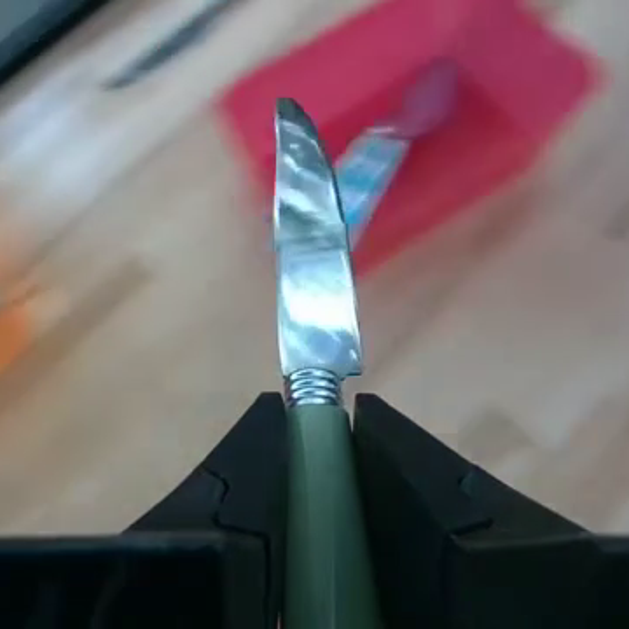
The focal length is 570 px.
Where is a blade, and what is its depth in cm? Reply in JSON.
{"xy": [318, 324], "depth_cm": 11.7}
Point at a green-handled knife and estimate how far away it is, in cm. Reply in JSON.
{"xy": [329, 584], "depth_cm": 7.9}
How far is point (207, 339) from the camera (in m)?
0.34
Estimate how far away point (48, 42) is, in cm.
43.4
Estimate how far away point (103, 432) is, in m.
0.33
